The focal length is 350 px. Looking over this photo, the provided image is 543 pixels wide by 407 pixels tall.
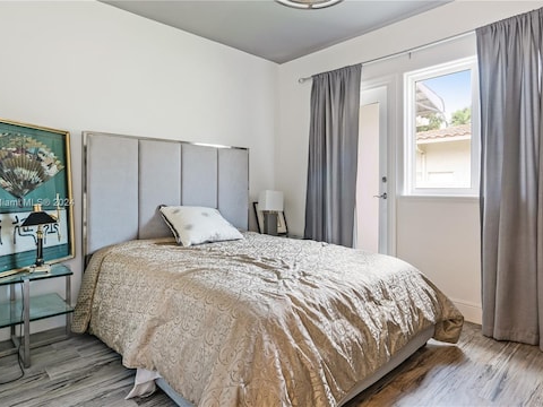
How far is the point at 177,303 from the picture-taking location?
5.62 feet

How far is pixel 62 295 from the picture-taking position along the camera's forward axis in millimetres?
2837

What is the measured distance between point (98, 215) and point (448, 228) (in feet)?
9.30

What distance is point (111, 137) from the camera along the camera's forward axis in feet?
9.55

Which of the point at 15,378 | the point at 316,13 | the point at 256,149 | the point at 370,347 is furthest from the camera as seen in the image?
the point at 256,149

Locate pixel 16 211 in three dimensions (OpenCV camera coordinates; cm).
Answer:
(-165, 6, 239)

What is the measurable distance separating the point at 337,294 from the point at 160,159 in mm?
2125

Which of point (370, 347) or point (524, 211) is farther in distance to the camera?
point (524, 211)

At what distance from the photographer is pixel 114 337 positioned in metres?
2.22

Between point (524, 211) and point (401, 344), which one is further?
point (524, 211)

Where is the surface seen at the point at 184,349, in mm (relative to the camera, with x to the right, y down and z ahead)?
(-374, 639, 1559)

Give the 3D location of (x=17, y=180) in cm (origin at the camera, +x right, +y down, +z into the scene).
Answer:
(-166, -15, 241)

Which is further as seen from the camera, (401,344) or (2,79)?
(2,79)

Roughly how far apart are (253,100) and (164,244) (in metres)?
2.10

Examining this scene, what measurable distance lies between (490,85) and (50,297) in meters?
3.58

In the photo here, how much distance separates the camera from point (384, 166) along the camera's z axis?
3.31 m

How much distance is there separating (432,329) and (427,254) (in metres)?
0.93

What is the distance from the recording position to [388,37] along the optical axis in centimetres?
321

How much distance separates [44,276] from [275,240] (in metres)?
1.64

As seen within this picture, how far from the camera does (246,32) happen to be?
3.48m

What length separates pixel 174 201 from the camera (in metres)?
3.25

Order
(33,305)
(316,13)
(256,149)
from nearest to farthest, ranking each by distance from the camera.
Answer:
(33,305) → (316,13) → (256,149)

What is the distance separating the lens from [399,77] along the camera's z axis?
3.16 metres
